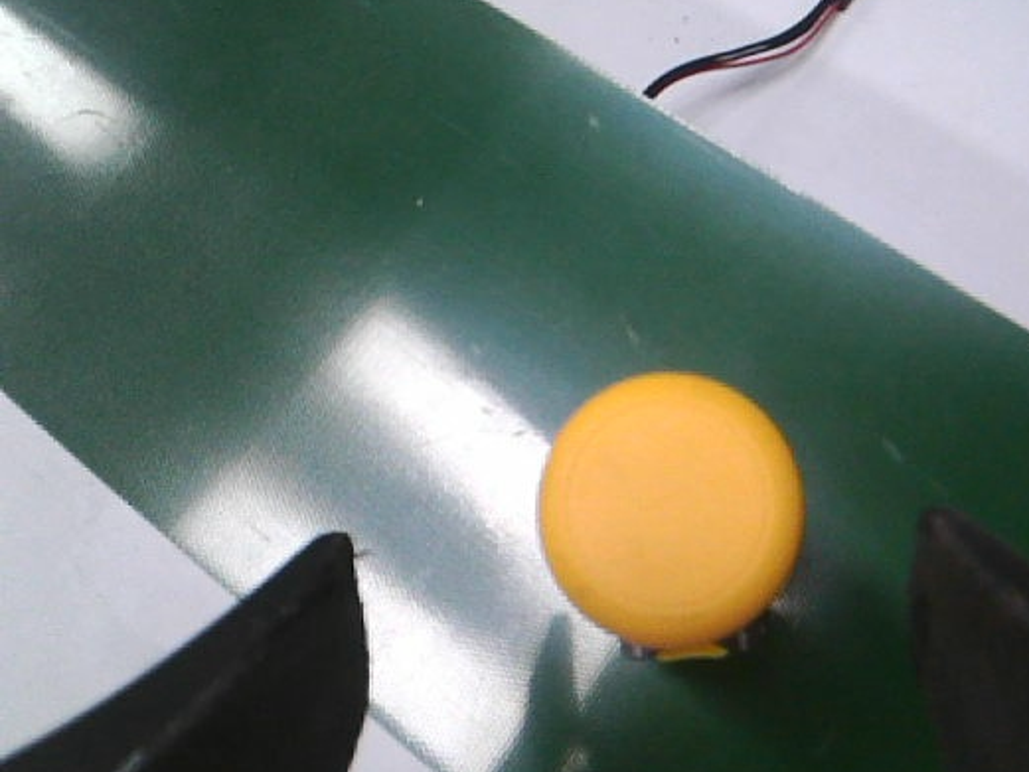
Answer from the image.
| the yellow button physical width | 3.5 cm |
